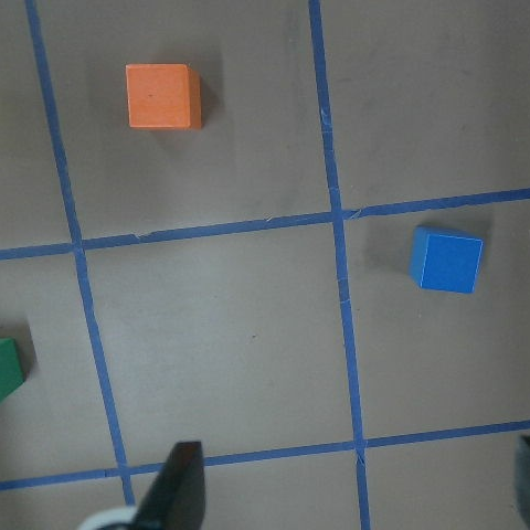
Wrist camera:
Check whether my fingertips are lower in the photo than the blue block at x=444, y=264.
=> Yes
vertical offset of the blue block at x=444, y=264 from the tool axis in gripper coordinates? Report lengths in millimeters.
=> Up: 26 millimeters
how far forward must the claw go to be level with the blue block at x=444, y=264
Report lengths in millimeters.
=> 295 millimeters
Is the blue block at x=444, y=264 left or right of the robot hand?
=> Right
